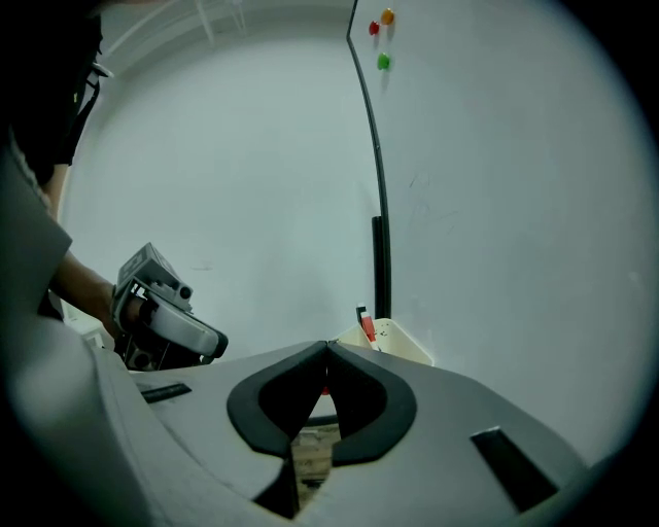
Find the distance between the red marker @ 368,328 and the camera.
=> 19.9 centimetres
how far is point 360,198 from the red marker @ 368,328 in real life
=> 60.3 centimetres
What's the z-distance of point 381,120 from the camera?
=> 18.4 centimetres
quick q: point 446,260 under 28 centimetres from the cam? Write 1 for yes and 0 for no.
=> 1
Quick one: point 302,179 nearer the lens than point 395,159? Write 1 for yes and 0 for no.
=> 0
